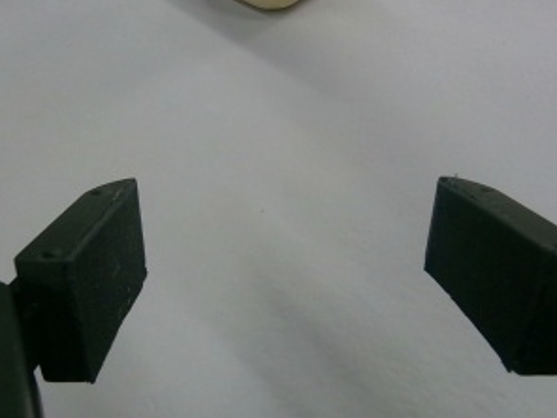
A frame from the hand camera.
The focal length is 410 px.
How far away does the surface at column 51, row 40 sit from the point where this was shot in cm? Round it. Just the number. 25
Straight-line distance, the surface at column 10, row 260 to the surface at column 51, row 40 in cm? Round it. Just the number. 16
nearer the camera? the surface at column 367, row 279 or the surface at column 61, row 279 surface at column 61, row 279
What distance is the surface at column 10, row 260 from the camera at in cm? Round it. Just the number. 17
